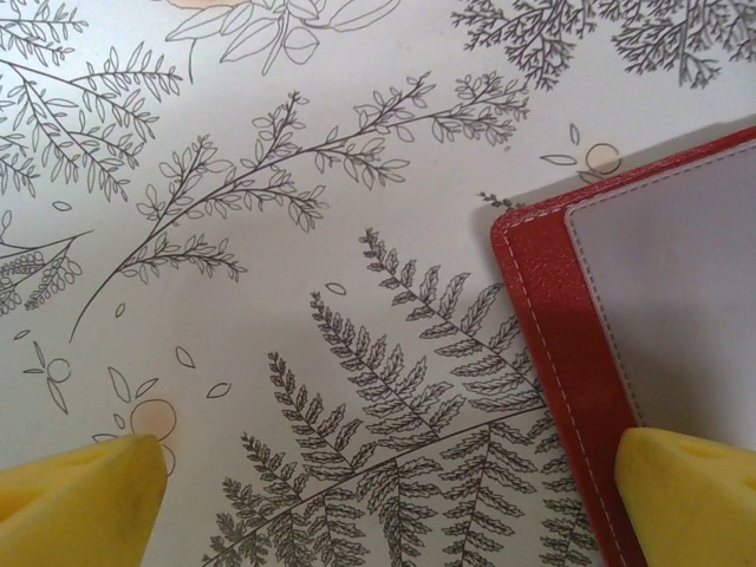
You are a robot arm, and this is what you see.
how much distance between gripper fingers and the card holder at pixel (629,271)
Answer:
63 millimetres
